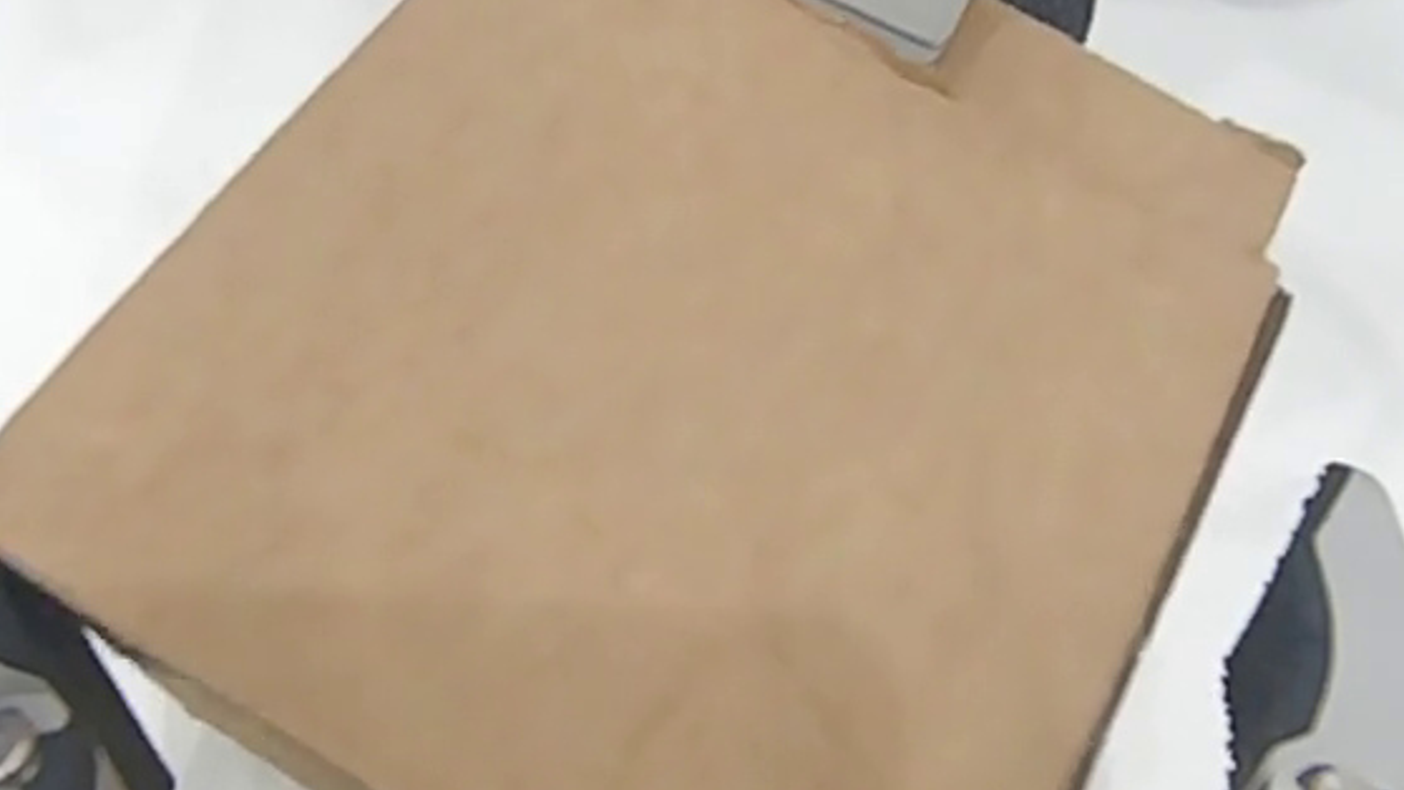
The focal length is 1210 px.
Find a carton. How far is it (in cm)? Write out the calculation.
Position in the image: (665, 484)
Edge pixels: (234, 177), (1130, 663)
Apparent size = √((1130 − 234)² + (663 − 177)²) = 1019 px
Actual size ≈ 8.6 cm
Depth = focal length × actual size / apparent size = 1210 × 8.6 / 1019 = 10.2 cm
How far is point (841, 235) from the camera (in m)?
0.109
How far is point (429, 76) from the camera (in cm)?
11.1
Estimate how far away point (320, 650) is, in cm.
8.9
